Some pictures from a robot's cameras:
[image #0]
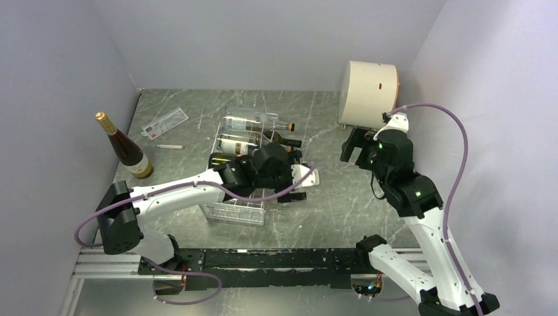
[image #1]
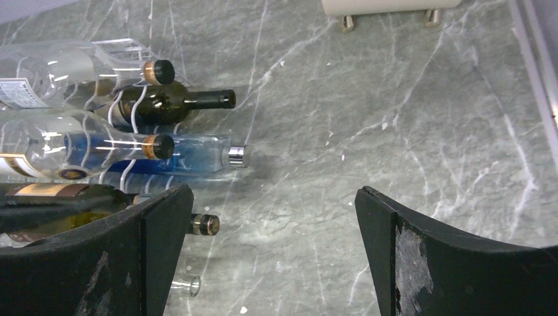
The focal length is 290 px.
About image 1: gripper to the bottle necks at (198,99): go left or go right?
Confirmed: left.
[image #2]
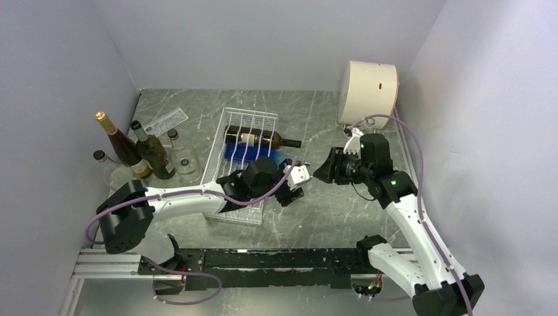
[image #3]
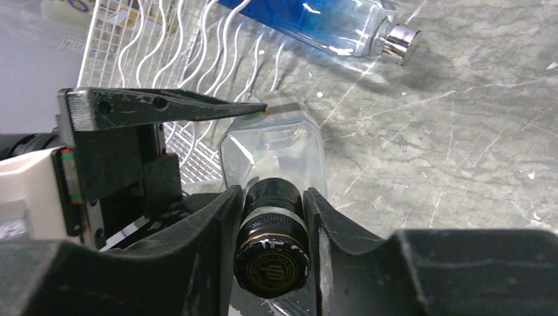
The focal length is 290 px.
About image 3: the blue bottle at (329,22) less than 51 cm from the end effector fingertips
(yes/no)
Yes
